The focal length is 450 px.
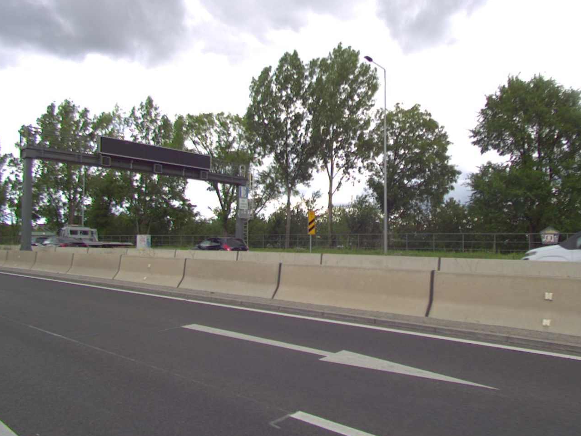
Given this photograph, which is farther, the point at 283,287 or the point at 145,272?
the point at 145,272

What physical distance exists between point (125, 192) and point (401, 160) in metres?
35.2

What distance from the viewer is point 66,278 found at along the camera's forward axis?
16.2 metres

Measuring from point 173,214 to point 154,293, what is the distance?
1851 inches

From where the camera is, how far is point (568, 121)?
25.2 metres

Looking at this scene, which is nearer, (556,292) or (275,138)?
(556,292)

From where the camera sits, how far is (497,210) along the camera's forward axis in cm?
2784

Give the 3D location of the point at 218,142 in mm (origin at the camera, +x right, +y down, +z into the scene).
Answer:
(-7824, -8040, 51097)

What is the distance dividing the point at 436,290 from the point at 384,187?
26365 millimetres

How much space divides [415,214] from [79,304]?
29.5 meters

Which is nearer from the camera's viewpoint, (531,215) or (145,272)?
(145,272)

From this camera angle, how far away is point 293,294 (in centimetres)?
908

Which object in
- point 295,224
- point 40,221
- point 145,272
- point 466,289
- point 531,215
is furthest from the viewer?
point 40,221

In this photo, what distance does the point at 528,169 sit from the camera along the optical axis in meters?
24.5

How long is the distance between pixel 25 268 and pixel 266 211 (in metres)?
31.5

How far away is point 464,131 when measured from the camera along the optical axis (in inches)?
1134

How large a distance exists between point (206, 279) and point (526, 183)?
845 inches

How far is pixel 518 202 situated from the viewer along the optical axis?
89.0 feet

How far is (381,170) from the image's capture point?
33326 millimetres

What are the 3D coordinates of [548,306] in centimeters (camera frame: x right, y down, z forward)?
(351, 117, 586)

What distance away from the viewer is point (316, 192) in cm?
4495

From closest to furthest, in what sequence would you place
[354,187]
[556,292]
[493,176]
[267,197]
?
[556,292] → [493,176] → [354,187] → [267,197]

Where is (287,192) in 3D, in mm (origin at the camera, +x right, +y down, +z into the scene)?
(-235, -2564, 48066)
